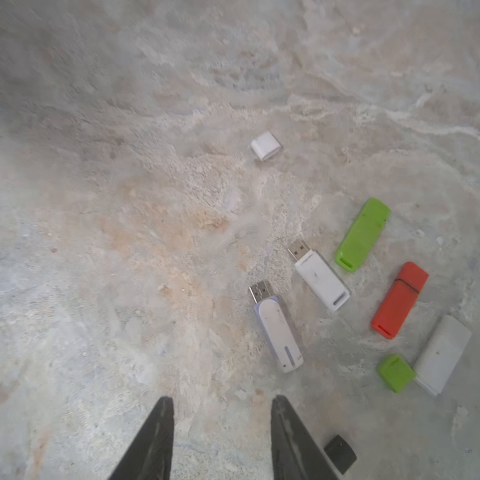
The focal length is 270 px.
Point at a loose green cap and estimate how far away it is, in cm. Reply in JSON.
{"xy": [396, 373], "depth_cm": 19.0}
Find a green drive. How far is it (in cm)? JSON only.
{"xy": [362, 233], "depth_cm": 20.8}
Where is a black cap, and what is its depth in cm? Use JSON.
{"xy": [339, 454], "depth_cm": 18.1}
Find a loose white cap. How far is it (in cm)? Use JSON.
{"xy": [265, 146], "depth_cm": 22.1}
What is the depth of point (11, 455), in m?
0.18
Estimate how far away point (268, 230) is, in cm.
21.4
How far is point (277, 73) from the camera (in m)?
0.24
